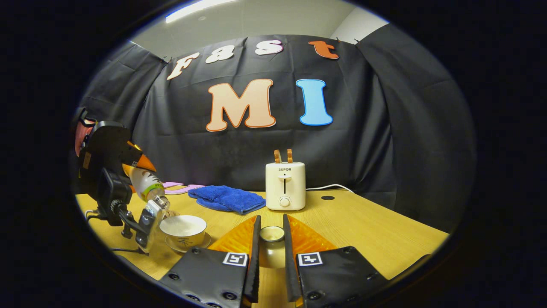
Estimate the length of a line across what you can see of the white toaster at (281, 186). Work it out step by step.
True size ≈ 13.4 cm
Edge pixels: (265, 186), (305, 186)
Apparent size = 305 - 265 = 40 px
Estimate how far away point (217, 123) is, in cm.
72.4
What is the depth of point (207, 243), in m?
0.198
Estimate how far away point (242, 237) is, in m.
0.093
